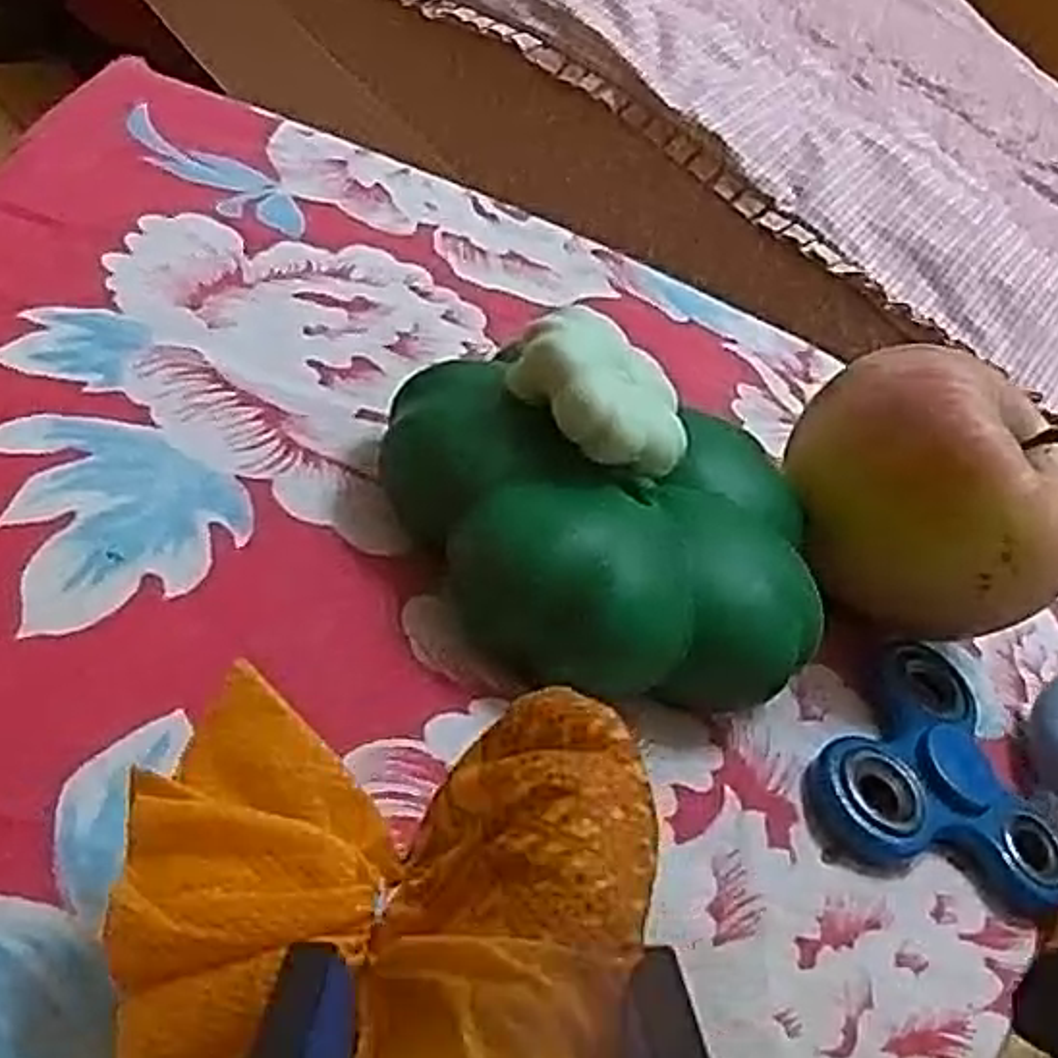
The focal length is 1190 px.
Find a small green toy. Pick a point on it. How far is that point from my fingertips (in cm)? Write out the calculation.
Where the fingertips would meet: pixel (493, 984), depth ≈ 13.1 cm
Small green toy: pixel (622, 535), depth ≈ 21.0 cm
Ahead = object depth − fingertip depth = 21.0 − 13.1 = 7.9 cm
Right of the fingertips ≈ 2.3 cm
Down from the fingertips ≈ -6.0 cm
Straight-line distance = √(ahead² + right² + down²) = √(7.9² + 2.3² + (-6.0)²) = 10.2 cm
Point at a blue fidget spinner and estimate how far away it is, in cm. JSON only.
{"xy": [921, 786], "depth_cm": 23.4}
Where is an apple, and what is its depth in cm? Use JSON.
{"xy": [945, 501], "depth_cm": 23.7}
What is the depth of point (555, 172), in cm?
89.9
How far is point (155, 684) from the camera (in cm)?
18.2
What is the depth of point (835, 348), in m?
0.79
